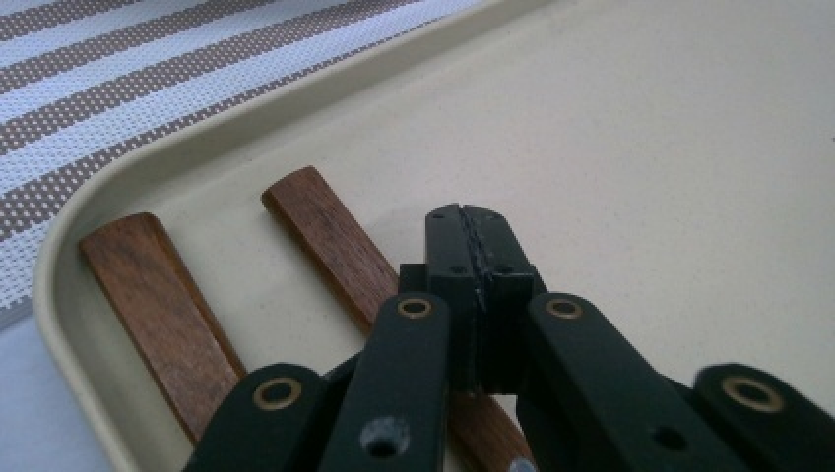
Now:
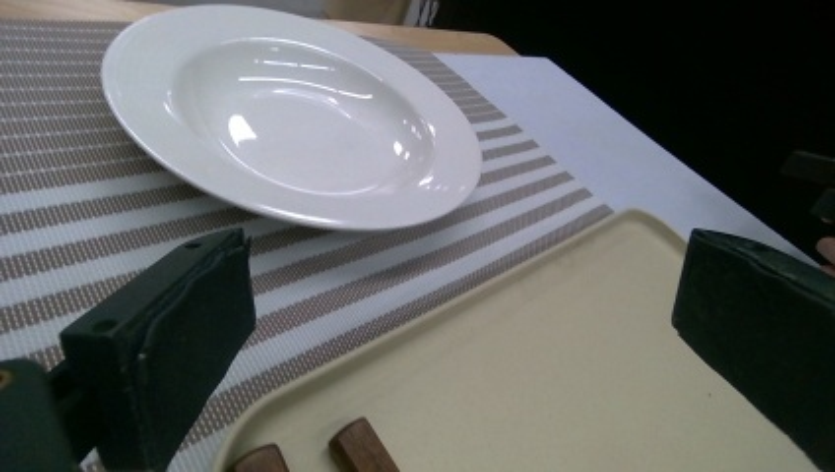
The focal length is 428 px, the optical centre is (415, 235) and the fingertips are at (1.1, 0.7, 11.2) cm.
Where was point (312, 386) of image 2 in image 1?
[211, 144]
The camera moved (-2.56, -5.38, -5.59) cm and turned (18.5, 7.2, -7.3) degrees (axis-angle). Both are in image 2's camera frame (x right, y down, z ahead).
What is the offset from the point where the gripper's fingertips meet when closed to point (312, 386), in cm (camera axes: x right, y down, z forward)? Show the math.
Same point in image 1: (211, 144)
Lens distortion: small
With the camera's turn undone = (211, 144) rotated by (-18.5, -7.2, 7.3) degrees = (152, 252)
Parallax in x = 152 - 312 = -160 px
Pixels from centre = 152 - 415 = -263 px
Depth = (focal length × move right - pixels from centre × move ahead) / parallax = (428 × (-2.56) - (-263) × (-5.59)) / (-160) = (-1095.68 - 1470.17) / (-160) = -2565.85 / (-160) = 16.0 cm
Right of the camera = (x - centre x) × depth / focal length = (312 - 415) × 16.0 / 428 = -3.9 cm
Down from the camera = (y - centre y) × depth / focal length = (386 - 235) × 16.0 / 428 = 5.6 cm
Offset = (right, down, depth) - fingertips = (-3.9, 5.6, 16.0) - (1.1, 0.7, 11.2) = (-5.0, 4.9, 4.8) cm
Between the fingers? no
